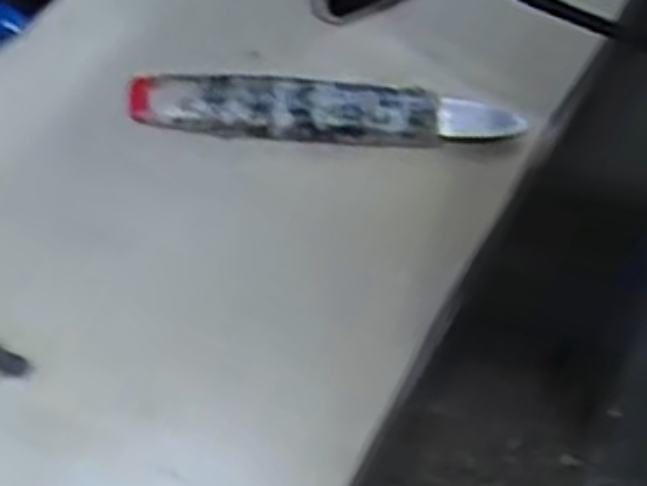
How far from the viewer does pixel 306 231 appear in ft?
1.465

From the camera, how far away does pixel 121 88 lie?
0.463 metres

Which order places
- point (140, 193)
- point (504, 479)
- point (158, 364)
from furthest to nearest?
point (504, 479) > point (140, 193) > point (158, 364)

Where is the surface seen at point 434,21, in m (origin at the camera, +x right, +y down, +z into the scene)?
(0.052, -0.104, 0.523)

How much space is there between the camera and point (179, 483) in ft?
1.214

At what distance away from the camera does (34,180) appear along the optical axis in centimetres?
42.9

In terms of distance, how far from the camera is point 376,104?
1.513 feet

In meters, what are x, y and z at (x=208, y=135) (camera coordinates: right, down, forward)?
(-0.048, -0.045, 0.453)

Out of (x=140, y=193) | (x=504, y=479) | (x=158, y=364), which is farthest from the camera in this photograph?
(x=504, y=479)

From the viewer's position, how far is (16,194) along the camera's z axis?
42.3 centimetres

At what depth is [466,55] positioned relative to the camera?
517 millimetres

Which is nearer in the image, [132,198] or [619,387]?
[132,198]

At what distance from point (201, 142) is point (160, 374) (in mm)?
107

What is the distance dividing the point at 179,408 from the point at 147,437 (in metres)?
0.016

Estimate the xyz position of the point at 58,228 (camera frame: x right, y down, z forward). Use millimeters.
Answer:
(-102, -6, 419)

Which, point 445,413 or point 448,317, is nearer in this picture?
point 448,317

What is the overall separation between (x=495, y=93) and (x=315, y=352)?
16.4 centimetres

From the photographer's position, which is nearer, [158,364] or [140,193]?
[158,364]

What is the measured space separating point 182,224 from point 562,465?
0.906m

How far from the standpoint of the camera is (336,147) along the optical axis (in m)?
0.465

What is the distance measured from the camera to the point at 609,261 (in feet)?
4.138

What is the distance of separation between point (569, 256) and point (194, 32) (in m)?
0.837

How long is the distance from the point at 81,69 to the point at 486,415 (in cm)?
93.4
